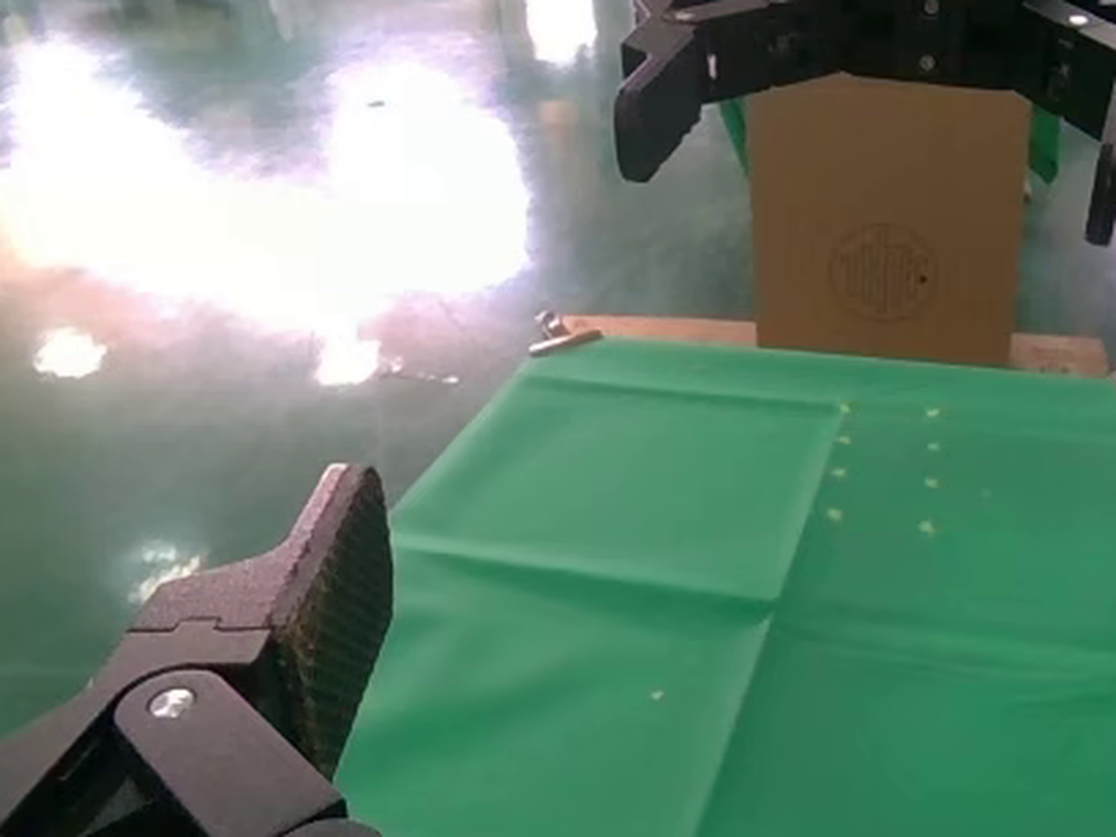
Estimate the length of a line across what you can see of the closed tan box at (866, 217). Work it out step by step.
Physical size ~ 39.5 cm
Edge pixels: (752, 209), (1021, 229)
Apparent size = sqrt((1021 - 752)**2 + (229 - 209)**2) = 270 px
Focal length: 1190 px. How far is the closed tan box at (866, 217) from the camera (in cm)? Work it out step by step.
Distance = focal length * physical size / apparent size = 1190 * 39.5 / 270 = 174.1 cm
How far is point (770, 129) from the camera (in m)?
1.705
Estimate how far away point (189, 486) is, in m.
2.272
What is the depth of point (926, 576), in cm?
86.4
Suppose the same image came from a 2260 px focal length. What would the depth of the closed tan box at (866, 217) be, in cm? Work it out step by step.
Distance = focal length * physical size / apparent size = 2260 * 39.5 / 270 = 330.6 cm
